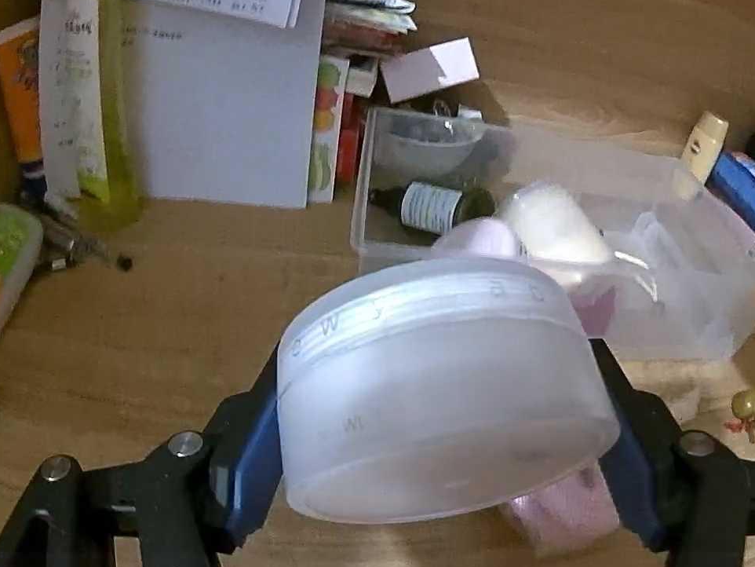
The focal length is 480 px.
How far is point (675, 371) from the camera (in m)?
0.28
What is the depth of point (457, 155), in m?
0.36
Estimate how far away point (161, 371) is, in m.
0.20
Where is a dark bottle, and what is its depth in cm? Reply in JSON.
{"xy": [424, 207], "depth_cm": 30.6}
